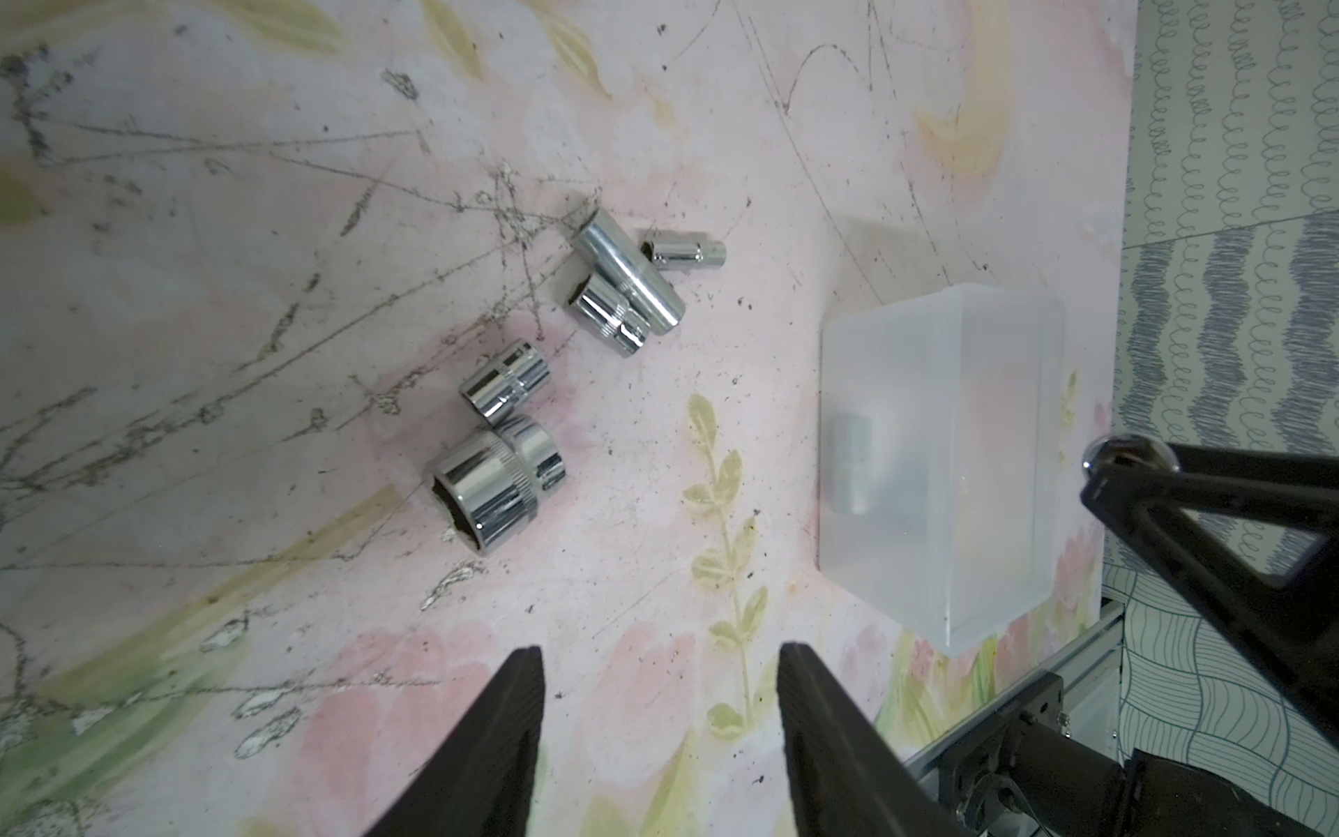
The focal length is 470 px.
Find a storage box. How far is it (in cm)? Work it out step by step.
Position in the image: (941, 367)
Edge pixels: (933, 645), (943, 290)
Span in the image = √((943 − 933)² + (645 − 290)²) = 355 px
Actual span ≈ 13.8 cm
Depth = focal length × actual span ÷ span in the image = 470 × 13.8 ÷ 355 = 18.3 cm
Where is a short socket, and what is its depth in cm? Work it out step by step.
Position in the image: (513, 373)
Edge pixels: (475, 409), (538, 352)
Span in the image = √((538 − 475)² + (409 − 352)²) = 85 px
Actual span ≈ 2.5 cm
Depth = focal length × actual span ÷ span in the image = 470 × 2.5 ÷ 85 = 13.8 cm
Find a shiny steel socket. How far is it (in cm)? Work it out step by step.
Position in the image: (602, 242)
Edge pixels: (585, 224), (677, 323)
Span in the image = √((677 − 585)² + (323 − 224)²) = 135 px
Actual span ≈ 4.7 cm
Depth = focal length × actual span ÷ span in the image = 470 × 4.7 ÷ 135 = 16.4 cm
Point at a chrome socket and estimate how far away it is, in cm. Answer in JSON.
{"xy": [676, 251], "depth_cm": 18.7}
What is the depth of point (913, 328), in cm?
20.2
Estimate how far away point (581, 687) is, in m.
0.184
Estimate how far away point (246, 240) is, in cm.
12.5
